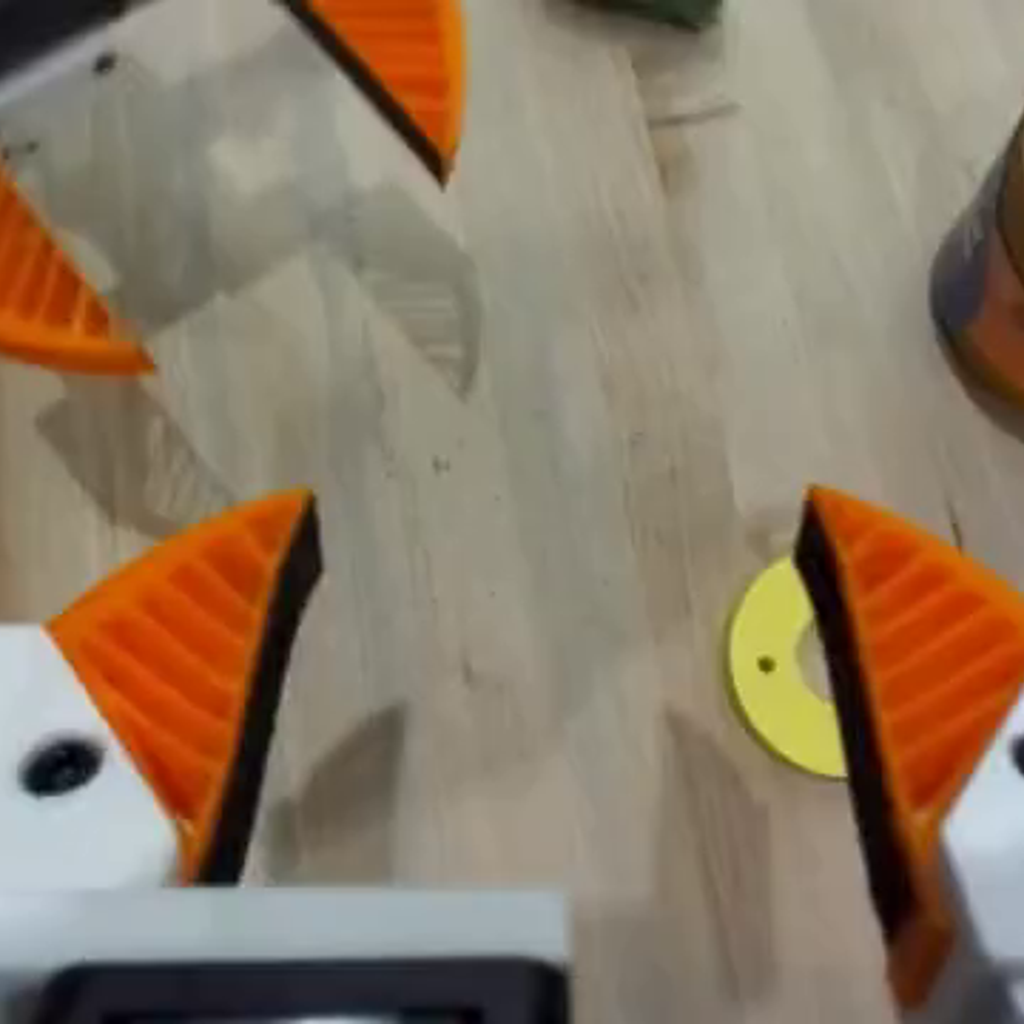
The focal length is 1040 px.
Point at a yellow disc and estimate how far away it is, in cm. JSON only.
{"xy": [786, 712], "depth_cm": 39.2}
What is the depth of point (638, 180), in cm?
47.0
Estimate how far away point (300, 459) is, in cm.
42.2
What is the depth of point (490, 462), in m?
0.427
